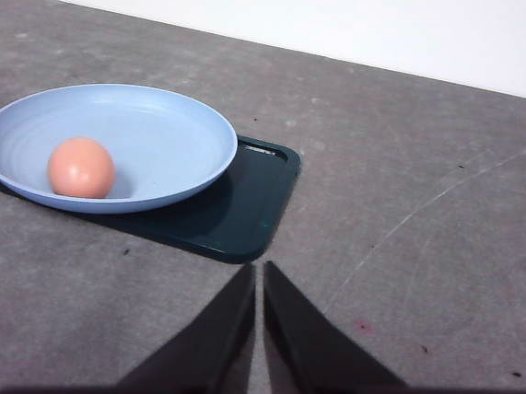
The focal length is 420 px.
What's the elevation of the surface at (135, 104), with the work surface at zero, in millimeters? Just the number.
18

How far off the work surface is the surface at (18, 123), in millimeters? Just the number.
22

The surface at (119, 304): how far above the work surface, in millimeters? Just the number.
0

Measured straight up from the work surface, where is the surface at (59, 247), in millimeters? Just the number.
0

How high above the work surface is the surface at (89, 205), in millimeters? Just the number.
29

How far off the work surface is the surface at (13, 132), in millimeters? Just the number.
19

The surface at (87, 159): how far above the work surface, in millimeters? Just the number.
46

